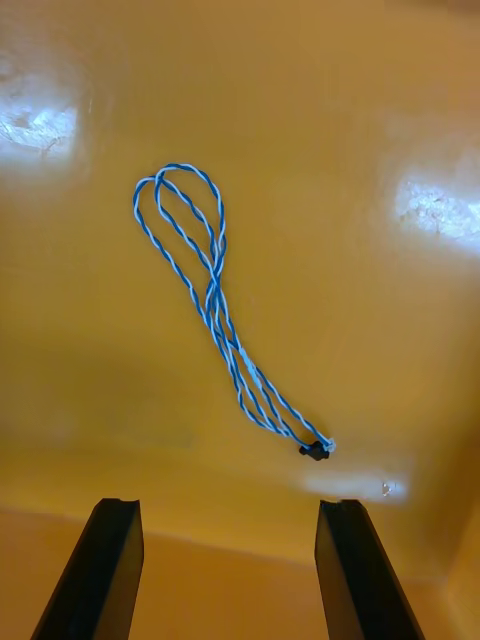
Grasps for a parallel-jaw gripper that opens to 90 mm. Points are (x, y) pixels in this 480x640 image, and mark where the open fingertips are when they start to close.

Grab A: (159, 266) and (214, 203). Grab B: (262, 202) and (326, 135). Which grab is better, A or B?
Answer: A

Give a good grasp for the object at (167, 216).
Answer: [[147, 243], [210, 205]]

